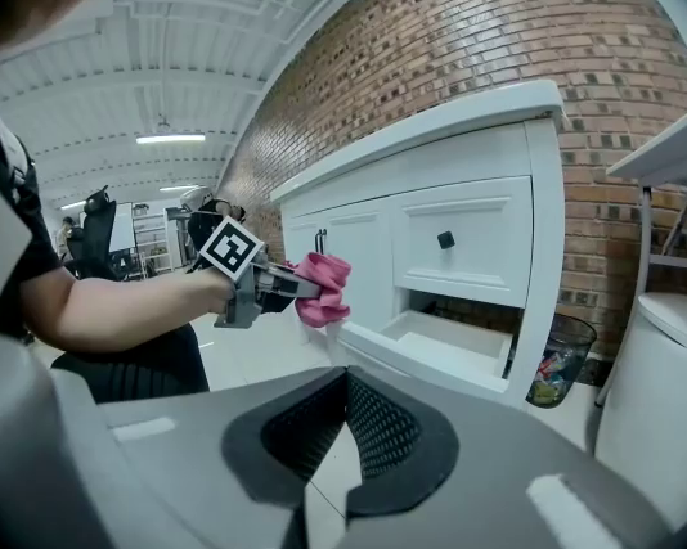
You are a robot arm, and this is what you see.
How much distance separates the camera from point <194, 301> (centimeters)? From where the picture was taken, point <194, 301> is about 22.6 centimeters away.
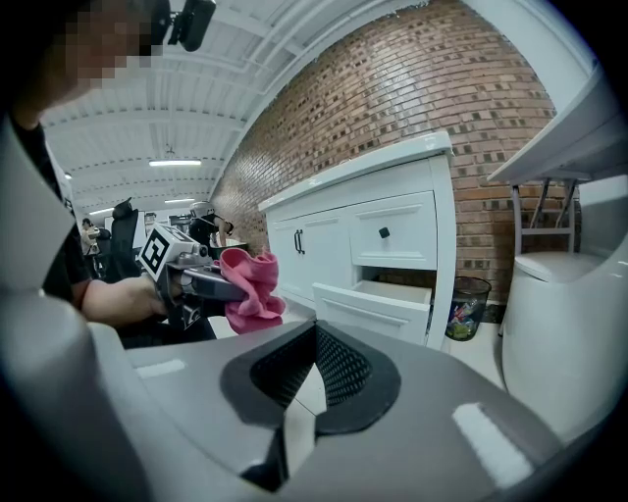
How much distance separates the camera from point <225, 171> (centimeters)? From where the picture was taken, point <225, 171> is about 296.2 centimeters away.
